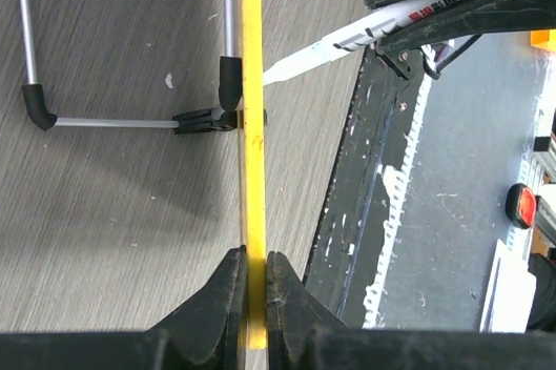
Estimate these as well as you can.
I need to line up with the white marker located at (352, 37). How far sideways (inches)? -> right 1.5 inches
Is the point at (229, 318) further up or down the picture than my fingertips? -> down
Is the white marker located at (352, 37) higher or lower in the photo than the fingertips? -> higher
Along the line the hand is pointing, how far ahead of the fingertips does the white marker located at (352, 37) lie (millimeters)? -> 76 millimeters
